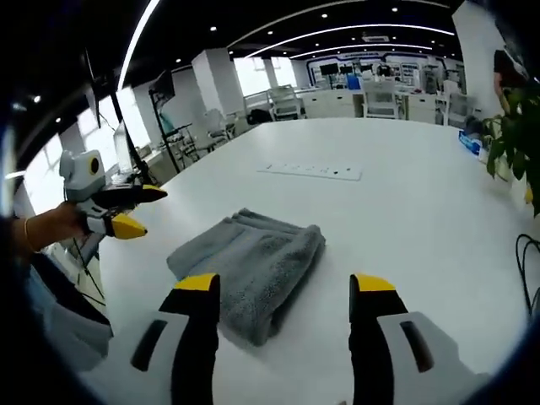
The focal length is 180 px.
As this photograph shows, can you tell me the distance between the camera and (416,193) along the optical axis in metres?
0.277

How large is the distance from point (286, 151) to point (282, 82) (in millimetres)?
6704

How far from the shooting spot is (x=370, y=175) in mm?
362

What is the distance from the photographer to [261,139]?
804 mm

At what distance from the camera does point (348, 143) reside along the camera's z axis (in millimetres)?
541

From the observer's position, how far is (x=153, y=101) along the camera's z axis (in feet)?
4.459

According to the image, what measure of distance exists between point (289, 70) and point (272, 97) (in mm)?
4775

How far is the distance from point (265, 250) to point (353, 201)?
0.190 metres

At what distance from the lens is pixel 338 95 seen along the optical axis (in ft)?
7.134

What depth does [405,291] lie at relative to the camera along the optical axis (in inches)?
6.03

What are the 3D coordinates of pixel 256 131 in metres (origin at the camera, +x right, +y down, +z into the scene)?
(-0.132, -0.383, 0.997)

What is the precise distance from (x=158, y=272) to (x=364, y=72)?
363.0cm

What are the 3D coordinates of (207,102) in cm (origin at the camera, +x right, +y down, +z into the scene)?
(-187.9, -244.2, 392.1)

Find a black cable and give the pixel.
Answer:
[523, 271]

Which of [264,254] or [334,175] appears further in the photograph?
[334,175]

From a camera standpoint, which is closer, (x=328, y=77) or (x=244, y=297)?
(x=244, y=297)

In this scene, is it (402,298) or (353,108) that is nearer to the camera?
(402,298)

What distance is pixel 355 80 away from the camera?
2485 millimetres
